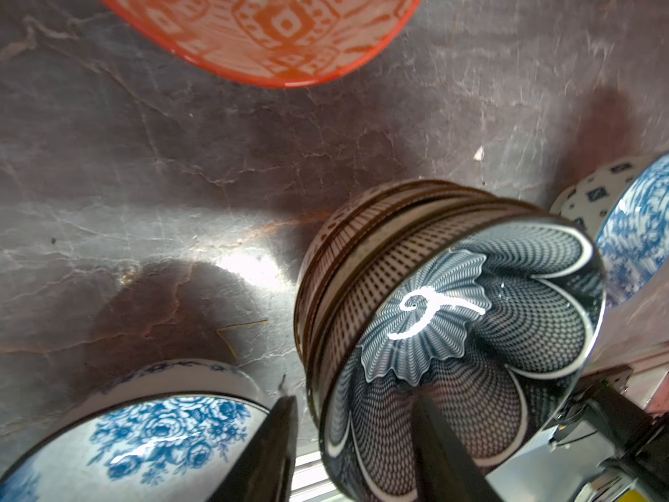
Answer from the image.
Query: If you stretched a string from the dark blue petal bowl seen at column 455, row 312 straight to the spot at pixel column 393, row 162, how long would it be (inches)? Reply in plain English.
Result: The 3D distance between the dark blue petal bowl seen at column 455, row 312 and the spot at pixel column 393, row 162 comes to 3.5 in.
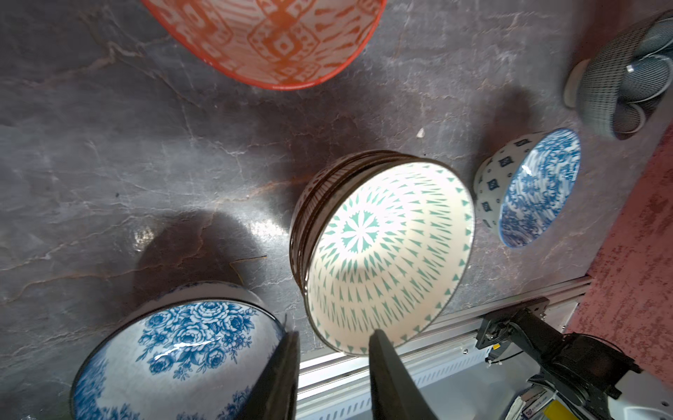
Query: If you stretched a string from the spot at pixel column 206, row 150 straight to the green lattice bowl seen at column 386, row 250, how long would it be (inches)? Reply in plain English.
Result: The 3D distance between the spot at pixel column 206, row 150 and the green lattice bowl seen at column 386, row 250 comes to 5.8 in.
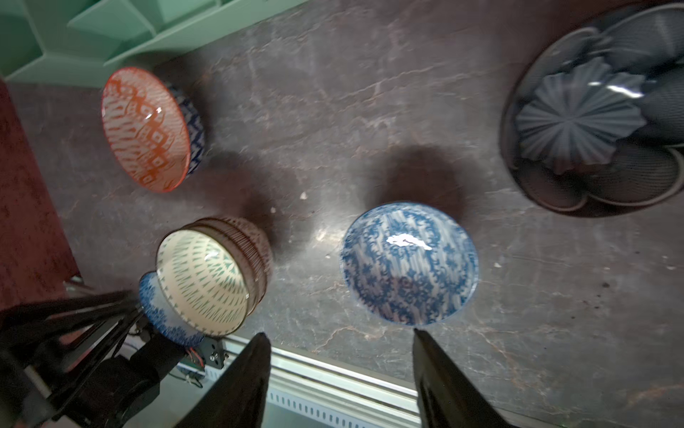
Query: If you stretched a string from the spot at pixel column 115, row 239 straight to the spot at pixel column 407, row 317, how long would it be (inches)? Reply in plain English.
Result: The 3D distance between the spot at pixel column 115, row 239 and the spot at pixel column 407, row 317 comes to 19.4 in.
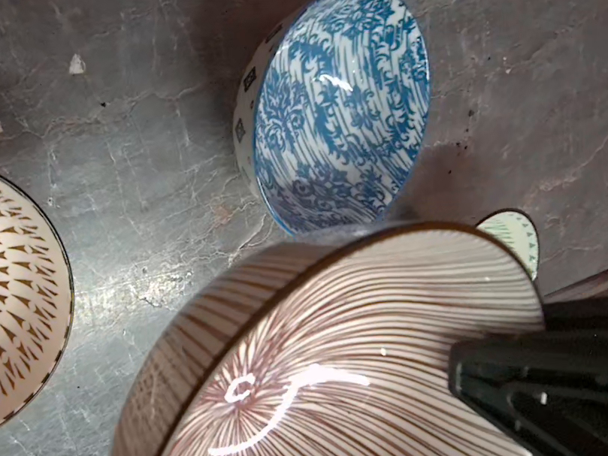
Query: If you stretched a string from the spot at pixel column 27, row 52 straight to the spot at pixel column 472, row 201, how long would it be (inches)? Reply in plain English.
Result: The 3D distance between the spot at pixel column 27, row 52 and the spot at pixel column 472, row 201 comes to 14.5 in.
